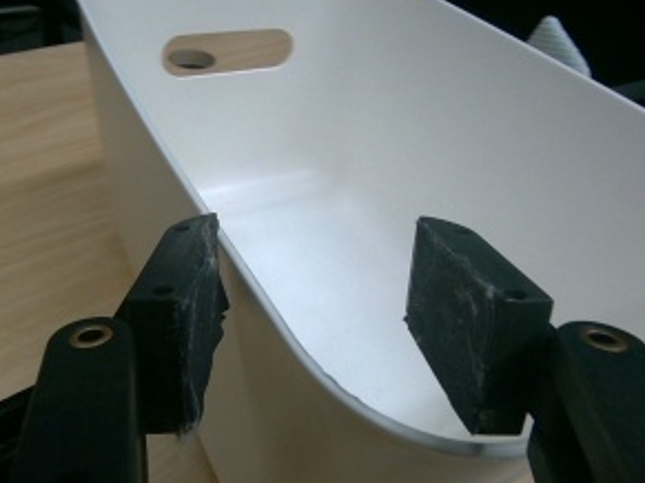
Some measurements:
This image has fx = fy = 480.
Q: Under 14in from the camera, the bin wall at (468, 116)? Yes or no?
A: Yes.
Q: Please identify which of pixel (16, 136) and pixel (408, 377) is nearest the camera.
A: Pixel (408, 377).
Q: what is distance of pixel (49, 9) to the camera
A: Approximately 38.9in.
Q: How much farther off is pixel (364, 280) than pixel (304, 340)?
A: Approximately 1.6in.
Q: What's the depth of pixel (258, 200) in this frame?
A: Approximately 13.3in.
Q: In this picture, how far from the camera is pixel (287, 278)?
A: Approximately 11.5in.
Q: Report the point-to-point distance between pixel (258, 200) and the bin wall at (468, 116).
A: Approximately 5.8in.
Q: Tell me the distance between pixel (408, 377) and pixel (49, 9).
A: Approximately 44.5in.
